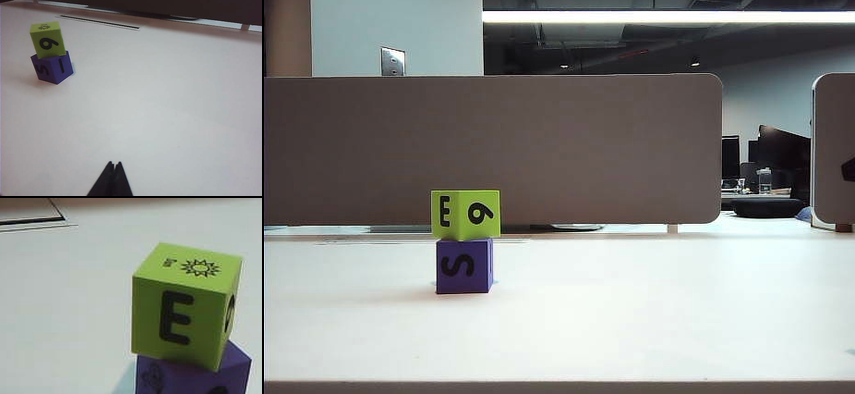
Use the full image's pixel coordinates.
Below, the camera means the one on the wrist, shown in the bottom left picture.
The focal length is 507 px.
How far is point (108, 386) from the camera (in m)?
0.349
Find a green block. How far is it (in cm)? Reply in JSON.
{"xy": [186, 316], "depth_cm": 26.9}
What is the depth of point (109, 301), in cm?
44.8
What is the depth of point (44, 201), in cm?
65.0
